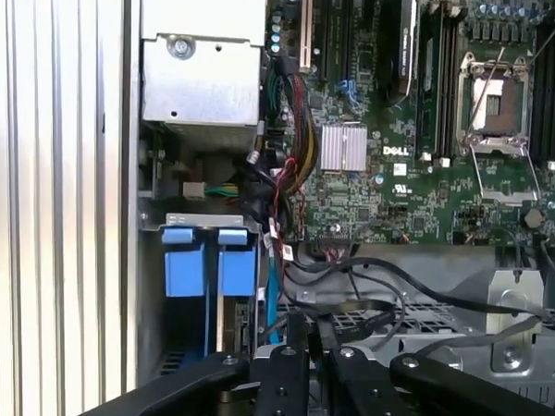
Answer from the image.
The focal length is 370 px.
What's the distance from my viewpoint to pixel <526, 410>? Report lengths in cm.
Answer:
8.0 cm.
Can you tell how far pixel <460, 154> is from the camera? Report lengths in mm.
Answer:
365 mm.
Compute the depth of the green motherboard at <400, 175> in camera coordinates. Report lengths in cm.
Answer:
36.1 cm.
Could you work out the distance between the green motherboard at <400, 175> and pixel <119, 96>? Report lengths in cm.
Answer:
28.3 cm.
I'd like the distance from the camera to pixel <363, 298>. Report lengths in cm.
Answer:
37.1 cm.
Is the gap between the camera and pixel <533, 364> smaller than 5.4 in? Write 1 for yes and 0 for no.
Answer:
0
